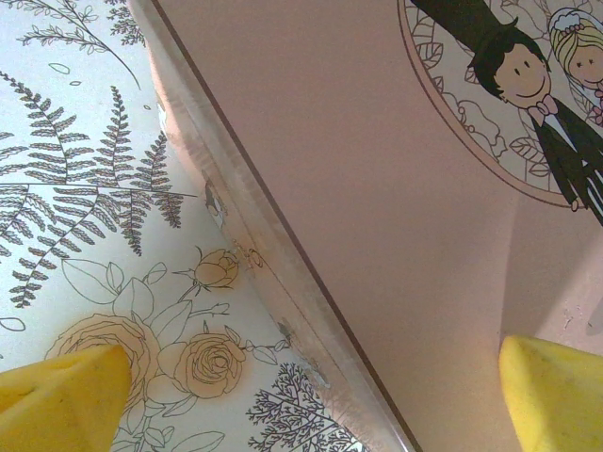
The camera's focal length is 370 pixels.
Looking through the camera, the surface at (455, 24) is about 114 mm away.
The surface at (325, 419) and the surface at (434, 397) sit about 89 mm from each other.
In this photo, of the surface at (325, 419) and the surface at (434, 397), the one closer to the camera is the surface at (434, 397).
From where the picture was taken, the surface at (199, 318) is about 155 mm away.
